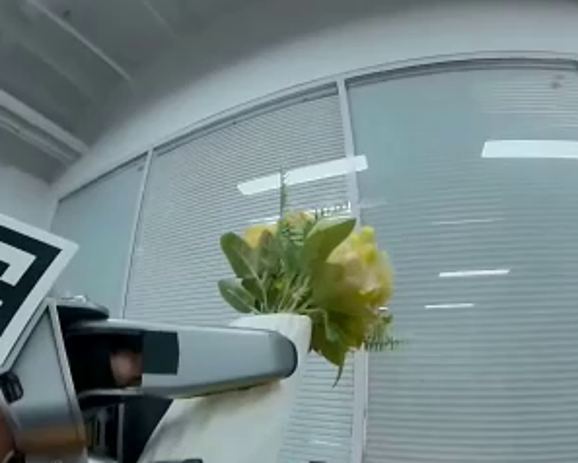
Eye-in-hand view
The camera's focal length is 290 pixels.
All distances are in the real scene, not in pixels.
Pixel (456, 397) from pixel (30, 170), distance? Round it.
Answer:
3.0 meters.
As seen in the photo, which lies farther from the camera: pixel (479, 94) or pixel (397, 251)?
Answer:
Pixel (479, 94).
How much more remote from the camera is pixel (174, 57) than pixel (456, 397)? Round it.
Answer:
1.4 meters.
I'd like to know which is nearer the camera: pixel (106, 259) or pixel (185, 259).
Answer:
Pixel (185, 259).
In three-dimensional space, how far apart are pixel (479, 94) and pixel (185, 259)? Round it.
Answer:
1.4 meters.
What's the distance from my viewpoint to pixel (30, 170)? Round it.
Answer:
1.9 meters.
